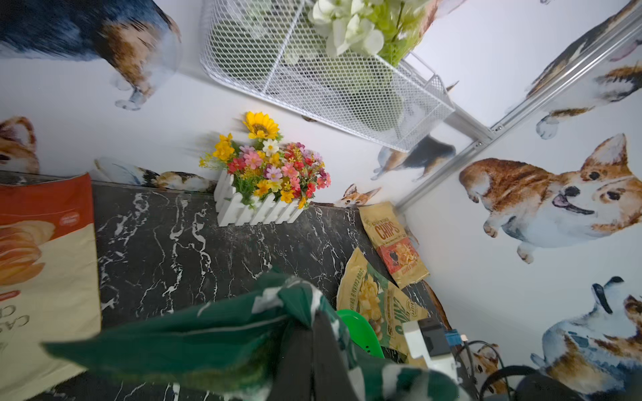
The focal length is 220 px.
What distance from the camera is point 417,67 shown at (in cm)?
44.9

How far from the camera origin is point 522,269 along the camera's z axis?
63.1 cm

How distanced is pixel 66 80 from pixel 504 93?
901mm

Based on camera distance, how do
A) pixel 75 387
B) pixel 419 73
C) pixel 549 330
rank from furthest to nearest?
1. pixel 549 330
2. pixel 419 73
3. pixel 75 387

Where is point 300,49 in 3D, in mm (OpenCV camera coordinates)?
(-15, -152, 250)

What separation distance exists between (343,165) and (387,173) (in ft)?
0.613

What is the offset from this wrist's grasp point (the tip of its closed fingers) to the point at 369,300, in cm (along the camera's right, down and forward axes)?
(15.0, 21.3, 50.8)

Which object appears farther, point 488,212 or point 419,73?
point 488,212

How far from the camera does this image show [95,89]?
0.336m

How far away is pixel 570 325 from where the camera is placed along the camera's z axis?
1.799 feet

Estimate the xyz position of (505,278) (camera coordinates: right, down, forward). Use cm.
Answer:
(56.3, 22.8, 65.8)

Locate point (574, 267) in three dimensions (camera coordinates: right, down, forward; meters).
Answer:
(0.643, 0.165, 0.553)

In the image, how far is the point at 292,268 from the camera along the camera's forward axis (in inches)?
21.60

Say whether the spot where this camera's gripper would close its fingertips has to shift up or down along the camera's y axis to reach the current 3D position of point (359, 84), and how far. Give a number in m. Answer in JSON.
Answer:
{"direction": "up", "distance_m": 0.193}

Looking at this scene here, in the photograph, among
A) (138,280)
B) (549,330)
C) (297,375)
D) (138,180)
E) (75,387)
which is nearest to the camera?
(297,375)

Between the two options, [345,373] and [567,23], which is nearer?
[345,373]

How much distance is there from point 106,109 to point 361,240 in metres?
0.686

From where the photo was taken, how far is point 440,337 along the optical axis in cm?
27.4

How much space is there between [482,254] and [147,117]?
0.935 metres

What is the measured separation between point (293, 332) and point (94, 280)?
1.340ft

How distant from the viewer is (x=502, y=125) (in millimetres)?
676

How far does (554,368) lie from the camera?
1.853ft

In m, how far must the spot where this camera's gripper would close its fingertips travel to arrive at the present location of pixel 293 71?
0.258

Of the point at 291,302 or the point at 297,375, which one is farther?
the point at 291,302

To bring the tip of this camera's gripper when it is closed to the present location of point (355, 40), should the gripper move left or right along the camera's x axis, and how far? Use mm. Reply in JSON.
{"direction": "right", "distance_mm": 38}

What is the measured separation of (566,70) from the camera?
0.574 metres

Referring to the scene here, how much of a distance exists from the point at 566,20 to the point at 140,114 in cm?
85.4
